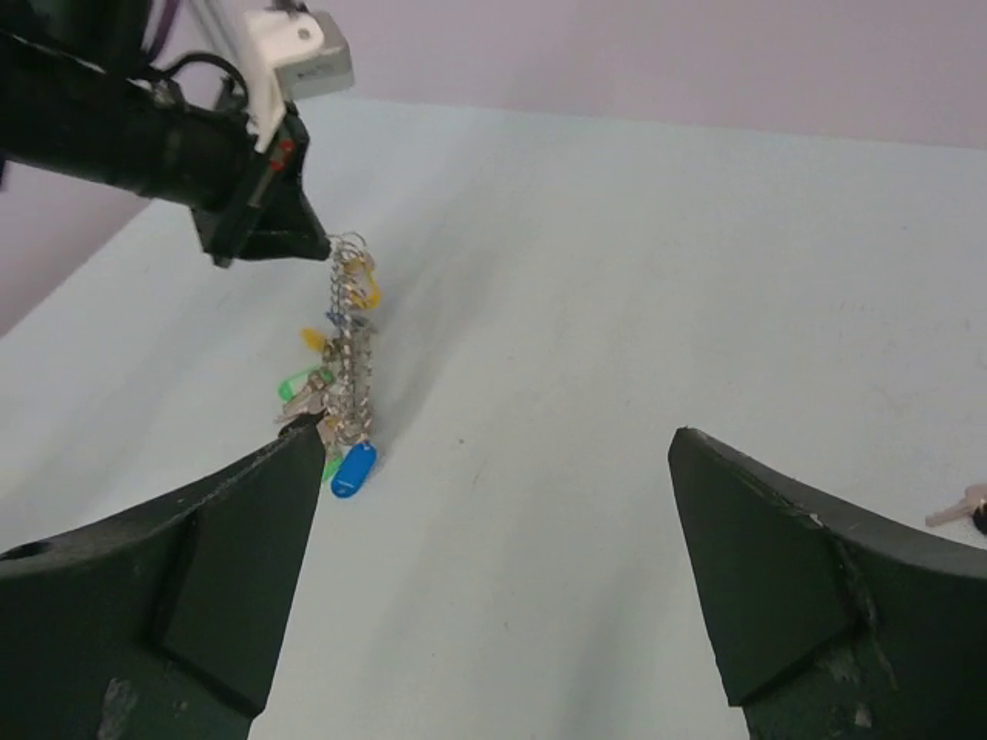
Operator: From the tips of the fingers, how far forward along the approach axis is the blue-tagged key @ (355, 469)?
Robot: 15.5 cm
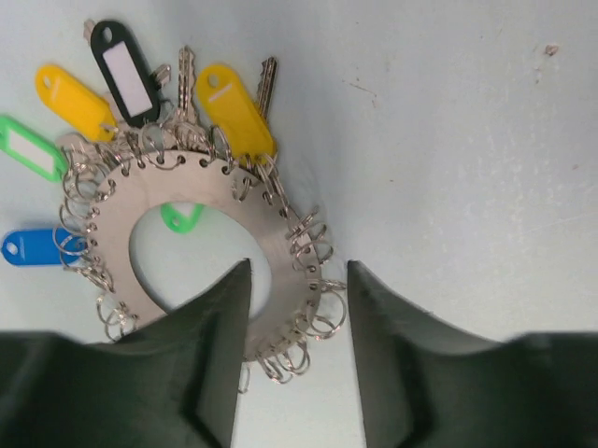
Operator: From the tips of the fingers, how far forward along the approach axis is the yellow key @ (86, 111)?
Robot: 8.0 cm
